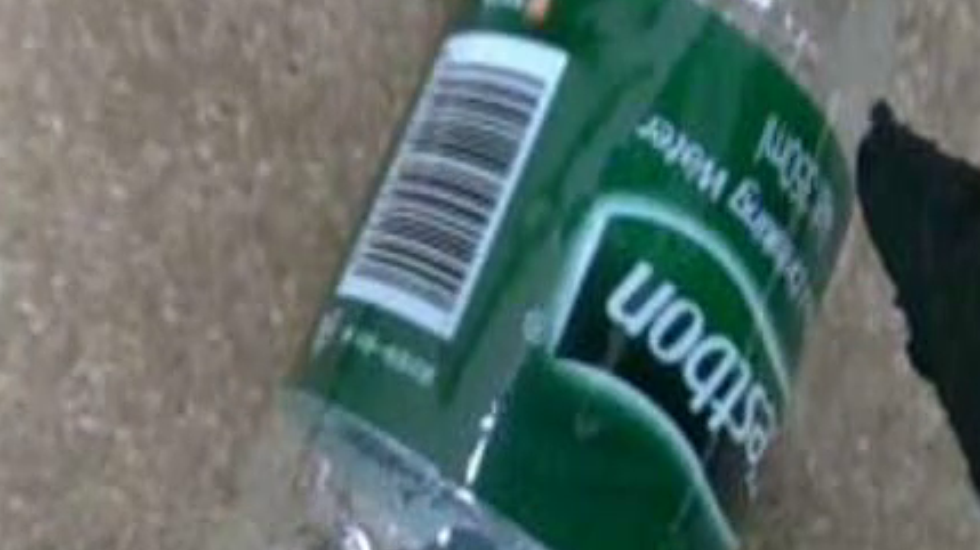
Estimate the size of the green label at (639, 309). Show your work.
Actual size ≈ 5.5 cm
Edge pixels: (373, 196), (790, 374)
Apparent size = √((790 - 373)² + (374 - 196)²) = 453 px
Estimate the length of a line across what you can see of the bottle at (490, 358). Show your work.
Actual size ≈ 5.8 cm
Edge pixels: (325, 306), (771, 448)
Apparent size = √((771 - 325)² + (448 - 306)²) = 468 px
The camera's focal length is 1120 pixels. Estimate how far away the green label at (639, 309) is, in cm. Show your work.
Distance = focal length × actual size / apparent size = 1120 × 5.5 / 453 = 13.6 cm
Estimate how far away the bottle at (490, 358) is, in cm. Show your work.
Distance = focal length × actual size / apparent size = 1120 × 5.8 / 468 = 13.9 cm
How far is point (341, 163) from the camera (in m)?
0.201
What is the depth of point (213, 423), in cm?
18.8
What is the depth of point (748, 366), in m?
0.135
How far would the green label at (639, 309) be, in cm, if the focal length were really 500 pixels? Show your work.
Distance = focal length × actual size / apparent size = 500 × 5.5 / 453 = 6.1 cm
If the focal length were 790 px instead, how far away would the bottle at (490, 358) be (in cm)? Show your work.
Distance = focal length × actual size / apparent size = 790 × 5.8 / 468 = 9.8 cm
